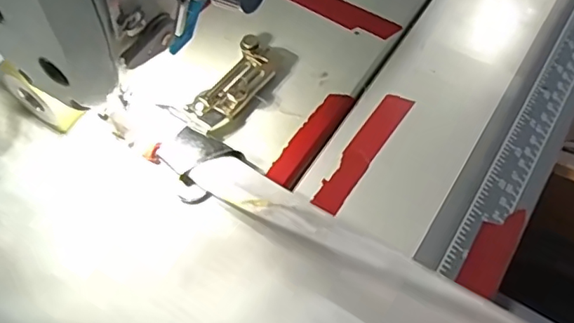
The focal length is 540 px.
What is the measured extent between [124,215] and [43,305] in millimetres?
62

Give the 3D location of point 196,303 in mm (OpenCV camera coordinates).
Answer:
(-44, 69, 263)

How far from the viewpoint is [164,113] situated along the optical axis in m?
0.328

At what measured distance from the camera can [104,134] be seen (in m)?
0.325

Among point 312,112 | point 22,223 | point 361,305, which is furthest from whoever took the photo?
point 312,112

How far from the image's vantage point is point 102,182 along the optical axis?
0.311 m

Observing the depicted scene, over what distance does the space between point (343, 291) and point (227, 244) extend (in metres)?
0.067

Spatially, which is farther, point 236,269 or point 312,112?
point 312,112

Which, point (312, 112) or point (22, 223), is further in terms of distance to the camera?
point (312, 112)

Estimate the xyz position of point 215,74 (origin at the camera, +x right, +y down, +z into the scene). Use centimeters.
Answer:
(-4.7, -5.7, 35.3)

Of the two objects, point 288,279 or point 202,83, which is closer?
point 288,279

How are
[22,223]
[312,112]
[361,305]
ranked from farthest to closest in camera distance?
1. [312,112]
2. [22,223]
3. [361,305]

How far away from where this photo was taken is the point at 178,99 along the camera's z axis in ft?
1.116

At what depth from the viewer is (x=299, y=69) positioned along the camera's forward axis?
0.352m

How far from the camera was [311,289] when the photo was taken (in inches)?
10.39

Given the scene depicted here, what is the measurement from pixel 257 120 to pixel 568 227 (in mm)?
463

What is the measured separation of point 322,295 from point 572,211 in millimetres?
452

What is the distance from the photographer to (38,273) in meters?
0.275

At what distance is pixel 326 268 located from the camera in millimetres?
273

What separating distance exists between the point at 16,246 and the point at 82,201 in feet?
0.133

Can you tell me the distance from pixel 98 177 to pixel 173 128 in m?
0.051

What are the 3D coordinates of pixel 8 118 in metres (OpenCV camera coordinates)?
(-0.169, -0.026, 0.329)

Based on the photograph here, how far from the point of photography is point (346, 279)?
27.0 centimetres
